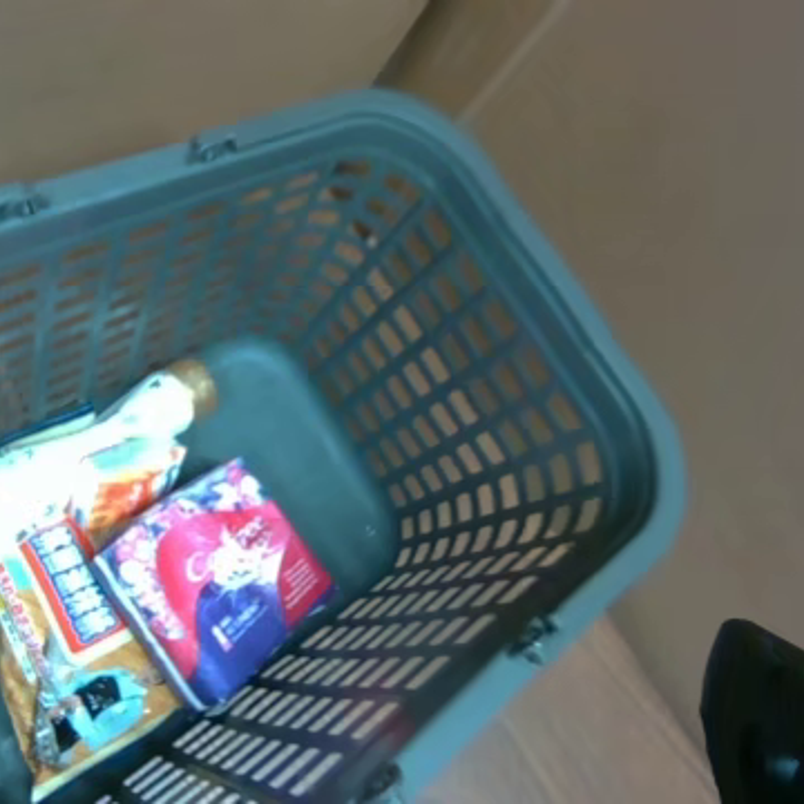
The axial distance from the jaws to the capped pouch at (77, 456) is 13.3 in.
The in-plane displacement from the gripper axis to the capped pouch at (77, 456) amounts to 6.0 in to the left and 6.5 in down.
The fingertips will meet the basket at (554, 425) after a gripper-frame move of 5.8 in to the right, 5.3 in down and 12.7 in forward.
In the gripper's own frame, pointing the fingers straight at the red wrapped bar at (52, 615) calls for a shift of 6.3 in to the left and 9.5 in down.
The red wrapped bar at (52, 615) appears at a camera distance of 17.6 in.
